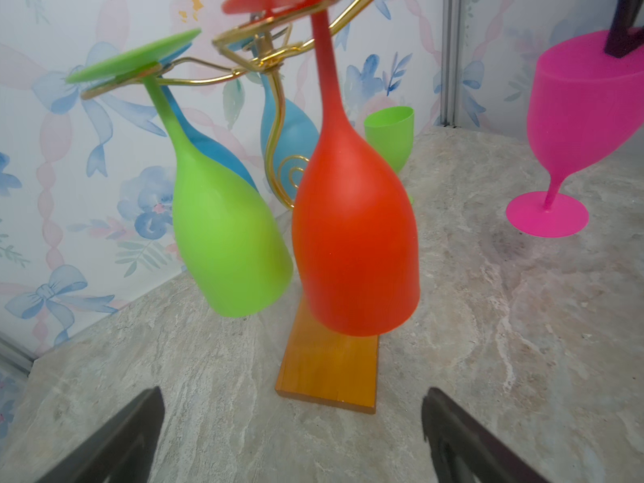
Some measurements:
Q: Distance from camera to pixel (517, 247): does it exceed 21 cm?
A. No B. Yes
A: B
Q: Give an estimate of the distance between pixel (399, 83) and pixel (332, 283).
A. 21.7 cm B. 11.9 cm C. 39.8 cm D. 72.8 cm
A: D
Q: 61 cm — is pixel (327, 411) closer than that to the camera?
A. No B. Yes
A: B
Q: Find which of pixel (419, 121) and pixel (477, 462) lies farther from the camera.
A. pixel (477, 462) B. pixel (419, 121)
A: B
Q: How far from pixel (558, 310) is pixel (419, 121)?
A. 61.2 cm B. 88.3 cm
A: A
